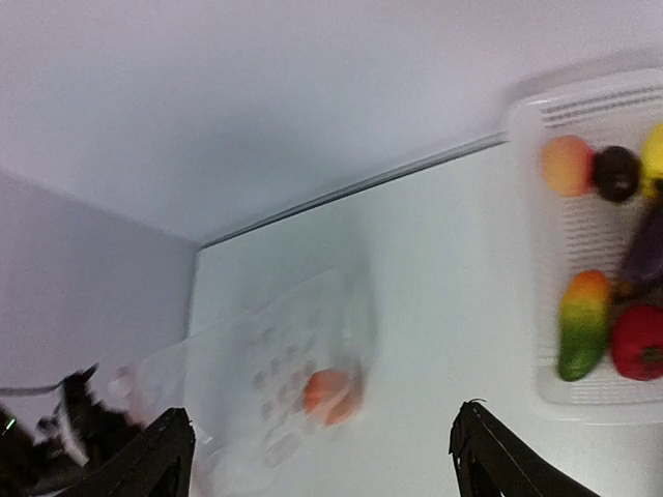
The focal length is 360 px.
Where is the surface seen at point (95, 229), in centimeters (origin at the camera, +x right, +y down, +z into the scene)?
(-56.9, -4.9, 76.3)

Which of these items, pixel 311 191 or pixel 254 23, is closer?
pixel 254 23

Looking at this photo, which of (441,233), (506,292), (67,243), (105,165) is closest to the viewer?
(506,292)

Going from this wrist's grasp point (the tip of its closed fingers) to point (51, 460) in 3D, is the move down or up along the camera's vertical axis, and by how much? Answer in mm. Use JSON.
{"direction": "down", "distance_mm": 153}

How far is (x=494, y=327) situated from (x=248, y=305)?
0.48 m

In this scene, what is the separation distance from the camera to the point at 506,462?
63 millimetres

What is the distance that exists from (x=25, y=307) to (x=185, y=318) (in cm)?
41.5

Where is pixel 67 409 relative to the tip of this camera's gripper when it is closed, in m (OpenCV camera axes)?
(-0.203, 0.076, 0.120)

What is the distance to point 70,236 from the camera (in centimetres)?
70.8

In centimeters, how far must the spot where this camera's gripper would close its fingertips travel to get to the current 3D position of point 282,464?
55.7

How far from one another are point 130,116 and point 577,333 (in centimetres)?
63.1

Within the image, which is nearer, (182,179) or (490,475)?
(490,475)

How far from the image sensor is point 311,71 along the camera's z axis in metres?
0.40

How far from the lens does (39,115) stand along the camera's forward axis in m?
0.41

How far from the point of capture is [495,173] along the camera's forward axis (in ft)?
1.48

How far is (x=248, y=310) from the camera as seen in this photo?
0.71 m

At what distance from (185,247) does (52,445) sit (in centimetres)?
72.5

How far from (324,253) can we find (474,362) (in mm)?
315

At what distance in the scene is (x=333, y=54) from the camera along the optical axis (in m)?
0.38

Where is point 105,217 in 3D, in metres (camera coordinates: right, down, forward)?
(-0.537, -0.076, 0.759)

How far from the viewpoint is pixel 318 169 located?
601 mm

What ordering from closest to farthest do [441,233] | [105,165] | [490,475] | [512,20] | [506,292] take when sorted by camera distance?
1. [490,475]
2. [512,20]
3. [506,292]
4. [441,233]
5. [105,165]

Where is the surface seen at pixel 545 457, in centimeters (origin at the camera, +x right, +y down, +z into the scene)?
(25.5, 24.0, 30.8)

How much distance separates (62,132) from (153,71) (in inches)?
9.05

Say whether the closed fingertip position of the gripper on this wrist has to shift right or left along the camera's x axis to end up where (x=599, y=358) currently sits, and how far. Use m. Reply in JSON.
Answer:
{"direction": "right", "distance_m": 0.278}

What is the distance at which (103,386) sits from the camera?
2.247 ft
